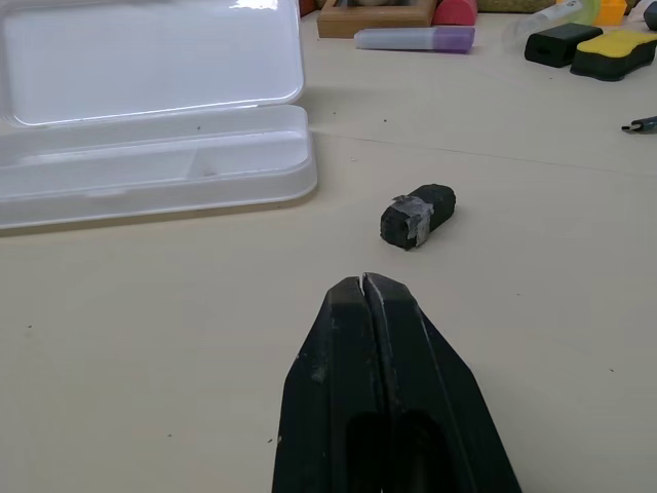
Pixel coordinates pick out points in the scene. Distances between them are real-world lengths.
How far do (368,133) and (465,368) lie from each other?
0.223 m

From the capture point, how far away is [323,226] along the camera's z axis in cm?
19.0

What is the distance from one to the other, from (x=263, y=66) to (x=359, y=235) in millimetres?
157

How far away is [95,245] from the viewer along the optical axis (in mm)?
186

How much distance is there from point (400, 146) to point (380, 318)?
196mm

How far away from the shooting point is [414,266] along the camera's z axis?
0.549 ft

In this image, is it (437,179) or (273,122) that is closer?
(437,179)

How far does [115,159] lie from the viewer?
10.14 inches

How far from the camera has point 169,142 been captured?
27.2 cm

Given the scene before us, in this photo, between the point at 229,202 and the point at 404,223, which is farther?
the point at 229,202

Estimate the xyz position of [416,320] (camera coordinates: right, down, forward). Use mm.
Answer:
(16, 13, 72)

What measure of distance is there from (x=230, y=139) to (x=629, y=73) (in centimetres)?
31.5

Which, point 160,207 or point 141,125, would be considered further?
point 141,125

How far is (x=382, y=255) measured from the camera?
17.3 cm

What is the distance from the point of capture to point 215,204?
7.95 inches

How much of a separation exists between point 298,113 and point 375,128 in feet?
0.172

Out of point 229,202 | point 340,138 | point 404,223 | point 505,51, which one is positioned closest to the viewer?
point 404,223

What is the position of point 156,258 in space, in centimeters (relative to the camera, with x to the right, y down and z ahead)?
(-7.4, 0.5, 17.8)

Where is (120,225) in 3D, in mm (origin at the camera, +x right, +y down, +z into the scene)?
(-100, -10, 198)

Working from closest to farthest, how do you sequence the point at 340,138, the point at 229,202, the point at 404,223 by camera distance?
the point at 404,223 < the point at 229,202 < the point at 340,138

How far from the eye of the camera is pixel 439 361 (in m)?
0.066

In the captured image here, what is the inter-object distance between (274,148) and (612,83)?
0.264 m

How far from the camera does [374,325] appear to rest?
0.074 m
